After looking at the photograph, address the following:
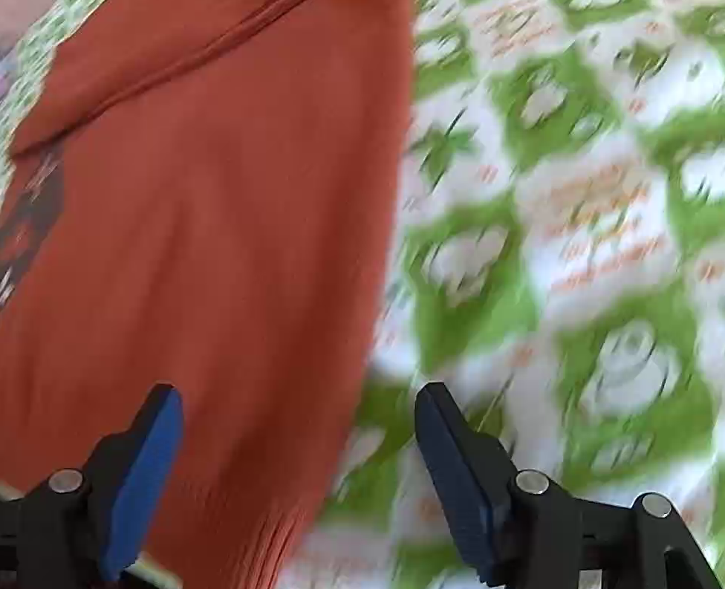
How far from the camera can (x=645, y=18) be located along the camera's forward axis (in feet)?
0.388

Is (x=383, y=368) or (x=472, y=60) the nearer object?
(x=383, y=368)

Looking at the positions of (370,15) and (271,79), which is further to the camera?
(271,79)

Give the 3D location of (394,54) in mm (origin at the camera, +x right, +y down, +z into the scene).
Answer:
(16, -99, 171)

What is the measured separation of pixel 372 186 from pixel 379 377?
0.208 ft

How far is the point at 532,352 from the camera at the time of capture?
0.109m

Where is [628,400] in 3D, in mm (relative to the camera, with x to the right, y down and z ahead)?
(63, 25, 93)

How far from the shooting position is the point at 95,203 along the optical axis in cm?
27.6

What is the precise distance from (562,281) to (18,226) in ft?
1.487

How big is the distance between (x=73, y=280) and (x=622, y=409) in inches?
11.58

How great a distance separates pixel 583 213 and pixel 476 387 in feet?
0.177

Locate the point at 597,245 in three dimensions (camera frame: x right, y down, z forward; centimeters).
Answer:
(6.1, -1.2, 10.7)

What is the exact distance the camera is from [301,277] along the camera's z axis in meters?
0.155

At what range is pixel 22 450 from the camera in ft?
0.755

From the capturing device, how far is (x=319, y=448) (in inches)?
5.07

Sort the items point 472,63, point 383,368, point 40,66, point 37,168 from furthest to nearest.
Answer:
point 40,66
point 37,168
point 472,63
point 383,368

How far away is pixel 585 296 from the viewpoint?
0.105 meters

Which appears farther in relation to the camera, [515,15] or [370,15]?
[370,15]

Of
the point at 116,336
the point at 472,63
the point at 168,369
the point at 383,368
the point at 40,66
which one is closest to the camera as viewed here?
the point at 383,368

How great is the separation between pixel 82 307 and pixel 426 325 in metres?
0.211

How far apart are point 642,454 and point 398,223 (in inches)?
3.88

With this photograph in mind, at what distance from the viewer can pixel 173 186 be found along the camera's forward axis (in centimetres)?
22.6

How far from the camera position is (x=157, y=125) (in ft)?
0.907
